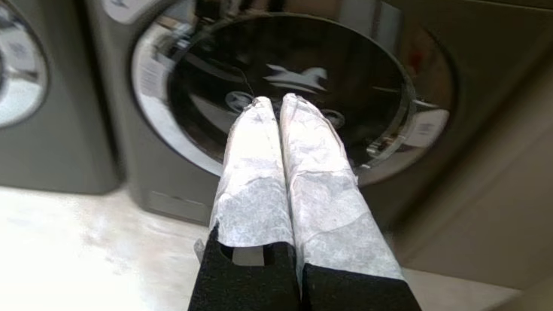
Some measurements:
estimated 3D distance, the surface at x=143, y=303 to the surface at x=67, y=211 ... 31.4 cm.
estimated 3D distance, the surface at x=504, y=118 to the surface at x=386, y=75 ... 25.2 cm.
estimated 3D distance, the surface at x=457, y=45 to the surface at x=532, y=28 ... 9.0 cm.
depth at the surface at x=532, y=28 ... 65.2 cm.
the surface at x=143, y=303 camera range ... 118.6 cm.
the surface at x=504, y=118 camera depth ... 86.8 cm.
